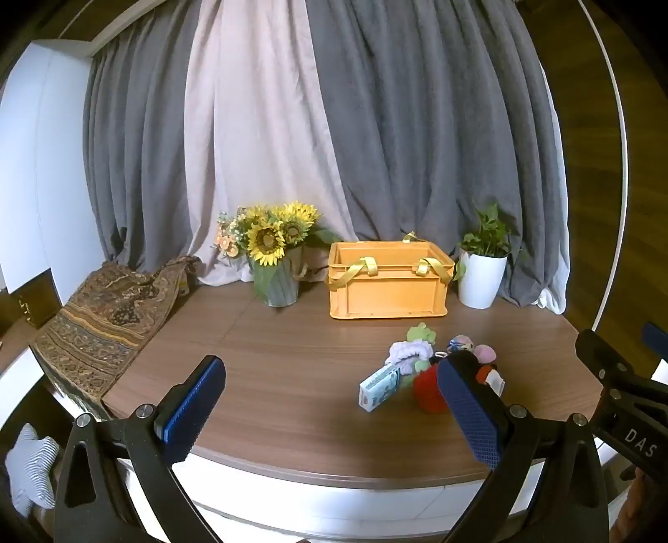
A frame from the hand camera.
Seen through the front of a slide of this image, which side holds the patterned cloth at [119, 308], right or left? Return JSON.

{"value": "left"}

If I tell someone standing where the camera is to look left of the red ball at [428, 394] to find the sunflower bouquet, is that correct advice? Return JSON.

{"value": "yes"}

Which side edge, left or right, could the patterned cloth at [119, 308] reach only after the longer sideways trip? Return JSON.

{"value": "right"}

